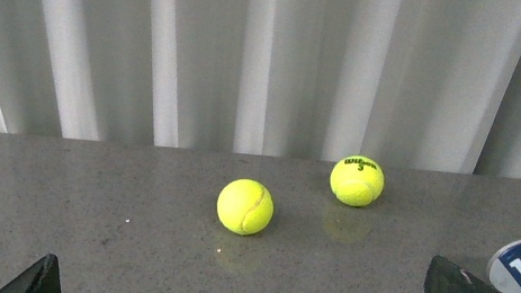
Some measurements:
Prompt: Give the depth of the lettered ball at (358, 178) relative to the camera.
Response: I'd say 59 cm.

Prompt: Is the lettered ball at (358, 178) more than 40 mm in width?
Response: yes

